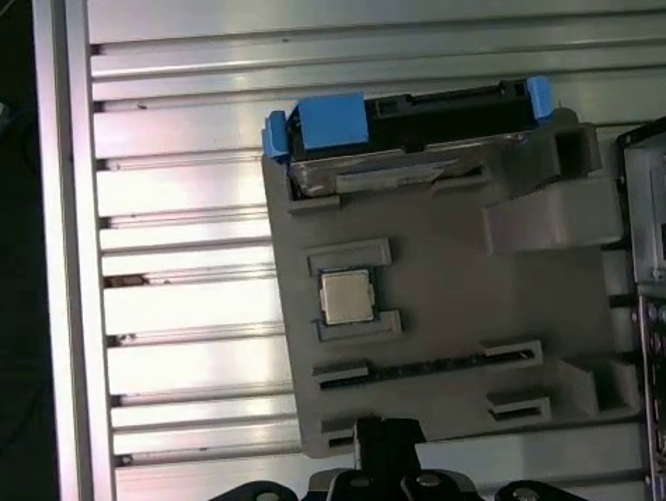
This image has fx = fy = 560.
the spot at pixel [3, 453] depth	1214 millimeters
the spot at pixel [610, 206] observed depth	231 millimeters
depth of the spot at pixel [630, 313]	376 millimeters
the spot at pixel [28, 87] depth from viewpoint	1219 millimeters
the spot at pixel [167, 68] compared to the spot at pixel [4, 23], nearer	the spot at pixel [167, 68]
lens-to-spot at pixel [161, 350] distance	379 millimeters
